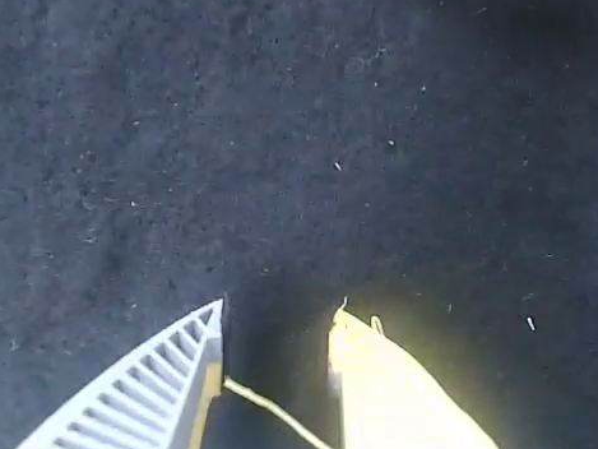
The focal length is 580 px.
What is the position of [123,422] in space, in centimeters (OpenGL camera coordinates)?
(-2.8, -3.1, -9.1)

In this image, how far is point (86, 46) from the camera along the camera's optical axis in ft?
0.527

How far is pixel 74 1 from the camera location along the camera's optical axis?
0.530ft

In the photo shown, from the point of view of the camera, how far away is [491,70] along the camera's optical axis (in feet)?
0.529

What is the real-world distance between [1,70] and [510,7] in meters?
0.142

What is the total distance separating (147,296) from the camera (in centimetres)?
15.4

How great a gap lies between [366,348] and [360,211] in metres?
0.050

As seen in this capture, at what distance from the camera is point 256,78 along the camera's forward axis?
0.525 feet

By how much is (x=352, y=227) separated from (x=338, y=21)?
0.058 metres

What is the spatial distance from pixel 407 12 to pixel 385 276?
0.241 feet

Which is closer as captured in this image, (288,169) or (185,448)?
(185,448)

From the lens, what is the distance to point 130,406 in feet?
0.310

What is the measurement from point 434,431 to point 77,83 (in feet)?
0.421

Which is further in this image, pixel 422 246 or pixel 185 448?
pixel 422 246

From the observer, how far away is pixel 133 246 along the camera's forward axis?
15.5 cm

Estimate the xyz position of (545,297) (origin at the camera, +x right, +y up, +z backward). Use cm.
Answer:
(6.5, -1.9, -15.6)

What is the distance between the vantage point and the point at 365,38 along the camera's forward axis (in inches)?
6.36

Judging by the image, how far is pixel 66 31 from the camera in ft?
0.527

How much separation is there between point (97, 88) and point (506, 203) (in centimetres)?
11.6

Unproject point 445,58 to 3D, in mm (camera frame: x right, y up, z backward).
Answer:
(40, 46, -161)
